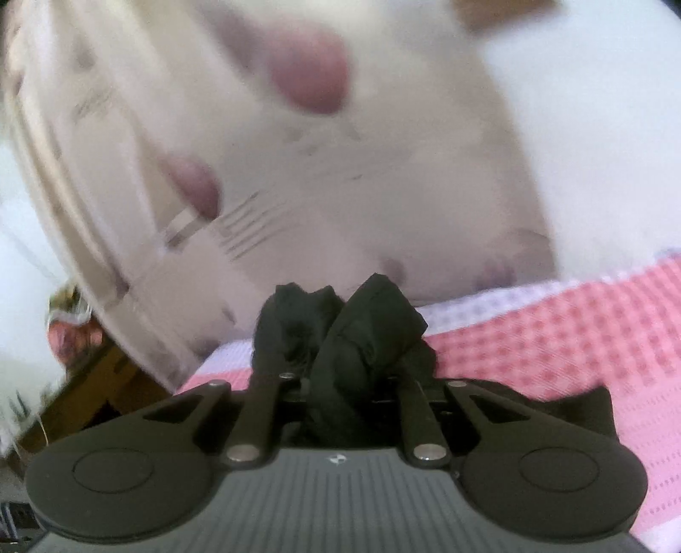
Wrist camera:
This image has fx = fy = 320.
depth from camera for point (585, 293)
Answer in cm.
29.4 centimeters
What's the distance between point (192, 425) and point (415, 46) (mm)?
371 millimeters
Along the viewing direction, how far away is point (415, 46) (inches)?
10.4 inches
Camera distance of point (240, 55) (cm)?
30.1 centimeters
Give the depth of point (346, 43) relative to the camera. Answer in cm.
27.3 centimeters
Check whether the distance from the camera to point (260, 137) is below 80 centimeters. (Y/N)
Y
